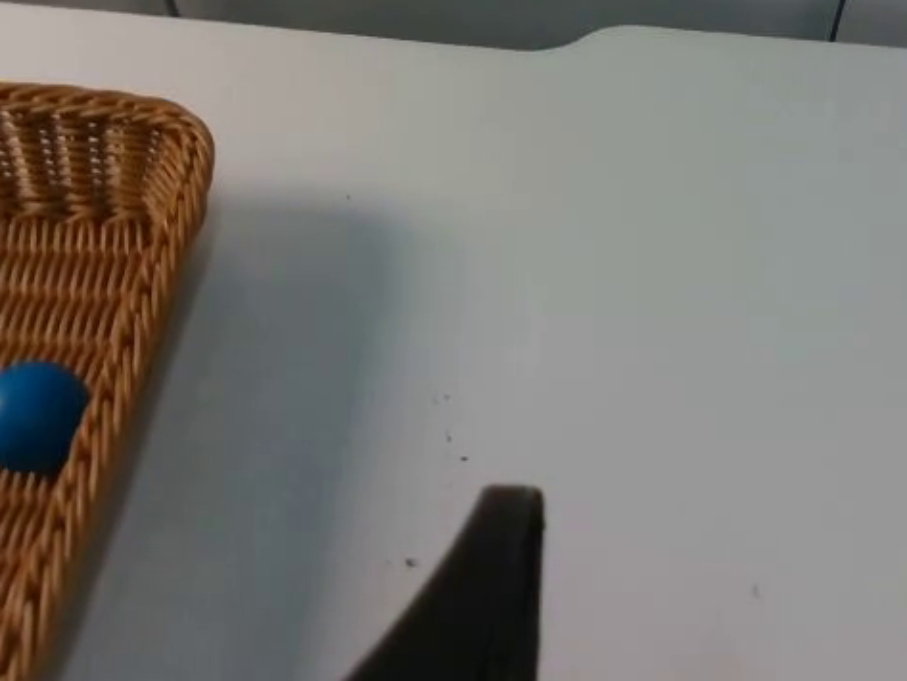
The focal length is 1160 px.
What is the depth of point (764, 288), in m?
0.555
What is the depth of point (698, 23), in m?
0.696
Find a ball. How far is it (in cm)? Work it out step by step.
Position in the image: (27, 419)
Opposite edges: (33, 363), (33, 472)
Size in the image = 472 - 363 = 109 px
Real size ≈ 4.2 cm
Distance = focal length · real size / size in the image = 1160 · 4.2 / 109 = 44.7 cm
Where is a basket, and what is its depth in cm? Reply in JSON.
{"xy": [94, 263], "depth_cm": 53.7}
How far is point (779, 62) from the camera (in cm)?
65.2
